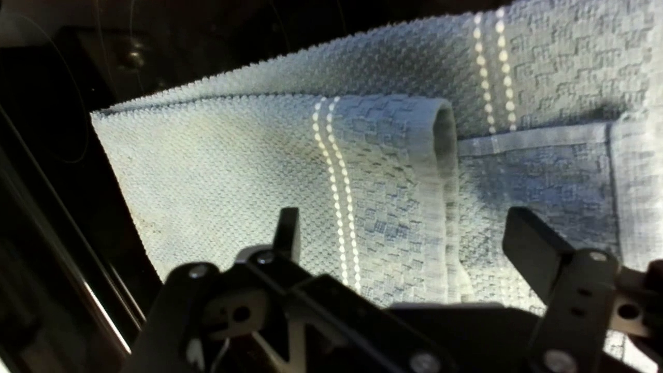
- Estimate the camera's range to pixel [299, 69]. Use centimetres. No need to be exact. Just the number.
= 22
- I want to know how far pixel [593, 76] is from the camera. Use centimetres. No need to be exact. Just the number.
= 15
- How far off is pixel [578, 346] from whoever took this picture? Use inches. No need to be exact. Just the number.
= 3
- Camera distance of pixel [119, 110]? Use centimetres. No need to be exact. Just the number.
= 33
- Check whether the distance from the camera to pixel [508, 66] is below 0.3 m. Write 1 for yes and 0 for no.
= 1
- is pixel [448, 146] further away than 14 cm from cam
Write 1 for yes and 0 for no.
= 1
